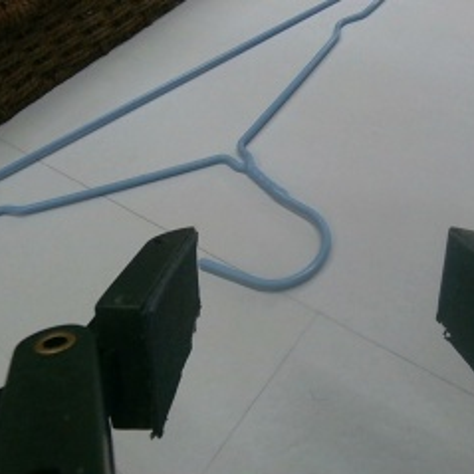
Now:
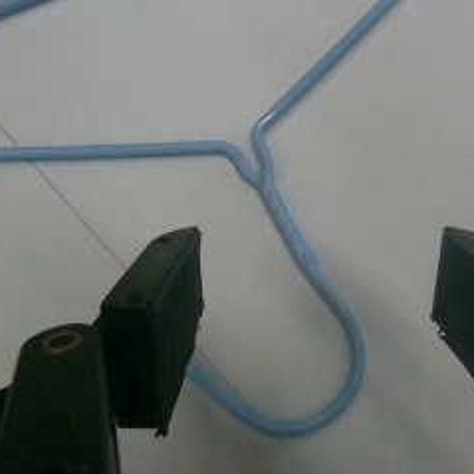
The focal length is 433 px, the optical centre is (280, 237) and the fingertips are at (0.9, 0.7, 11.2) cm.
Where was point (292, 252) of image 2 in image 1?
[273, 196]
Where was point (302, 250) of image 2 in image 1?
[280, 193]
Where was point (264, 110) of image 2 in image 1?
[244, 131]
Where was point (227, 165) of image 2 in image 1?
[224, 167]
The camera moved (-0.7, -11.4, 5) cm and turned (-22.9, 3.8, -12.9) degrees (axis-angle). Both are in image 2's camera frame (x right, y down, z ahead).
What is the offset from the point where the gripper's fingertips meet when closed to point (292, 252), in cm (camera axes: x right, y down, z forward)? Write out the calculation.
Same point in image 1: (273, 196)
Lens distortion: small
Corrected for the turn = (273, 196) rotated by (22.9, -3.8, 12.9) degrees = (273, 1)
Shift in y = 1 − 252 = -251 px
Pixels from centre = 1 − 237 = -236 px
Depth = (focal length × move down − pixels from centre × move ahead) / shift = (433 × (-11.4) − (-236) × 5) / (-251) = (-4936.2 − (-1180)) / (-251) = -3756.2 / (-251) = 15.0 cm
Right of the camera = (x − centre x) × depth / focal length = (292 − 280) × 15.0 / 433 = 0.4 cm
Down from the camera = (y − centre y) × depth / focal length = (252 − 237) × 15.0 / 433 = 0.5 cm
Offset = (right, down, depth) − fingertips = (0.4, 0.5, 15.0) − (0.9, 0.7, 11.2) = (-0.5, -0.2, 3.8) cm
Would closing now pinch that exact spot? no
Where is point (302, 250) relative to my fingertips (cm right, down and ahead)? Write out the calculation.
Same point in image 1: (280, 193)
Lens distortion: small
Corrected for the turn = (280, 193) rotated by (22.9, -3.8, 12.9) degrees = (282, -1)
Shift in y = -1 − 250 = -251 px
Pixels from centre = -1 − 237 = -238 px
Depth = (focal length × move down − pixels from centre × move ahead) / shift = (433 × (-11.4) − (-238) × 5) / (-251) = (-4936.2 − (-1190)) / (-251) = -3746.2 / (-251) = 14.9 cm
Right of the camera = (x − centre x) × depth / focal length = (302 − 280) × 14.9 / 433 = 0.8 cm
Down from the camera = (y − centre y) × depth / focal length = (250 − 237) × 14.9 / 433 = 0.4 cm
Offset = (right, down, depth) − fingertips = (0.8, 0.4, 14.9) − (0.9, 0.7, 11.2) = (-0.1, -0.3, 3.7) cm
Would closing now pinch that exact spot? no
